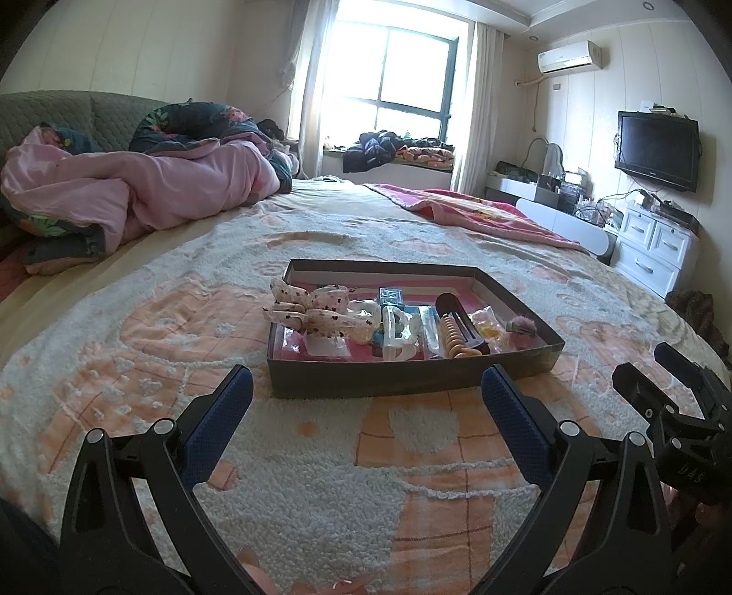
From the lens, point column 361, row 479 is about 15 centimetres away.
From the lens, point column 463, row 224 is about 84 centimetres away.
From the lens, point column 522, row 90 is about 227 centimetres away.
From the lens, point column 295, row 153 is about 229 centimetres away.
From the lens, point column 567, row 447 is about 5 centimetres away.
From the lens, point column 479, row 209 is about 125 centimetres away.
